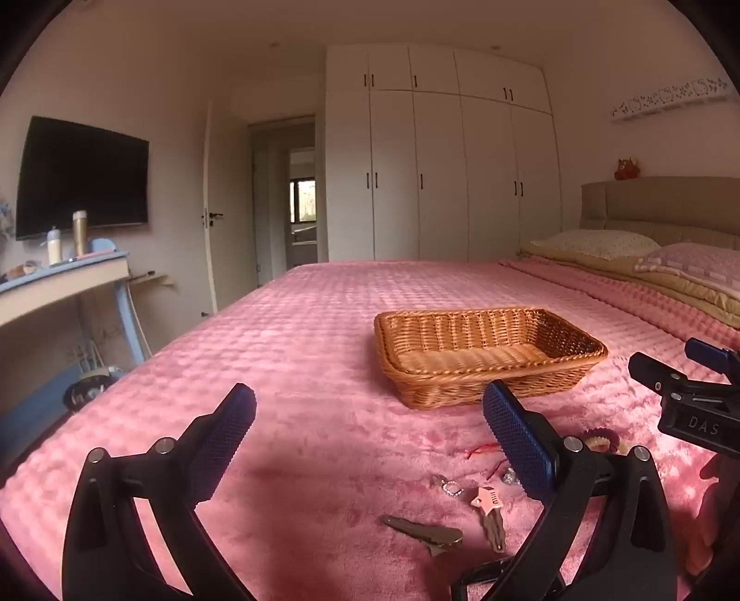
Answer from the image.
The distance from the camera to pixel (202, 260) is 1963 mm.
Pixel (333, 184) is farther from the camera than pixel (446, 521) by 1904 mm.
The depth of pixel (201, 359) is 397 mm.
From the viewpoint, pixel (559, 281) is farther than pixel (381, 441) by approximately 699 mm.
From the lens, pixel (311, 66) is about 2029 mm away.
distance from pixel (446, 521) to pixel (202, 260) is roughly 2333 mm
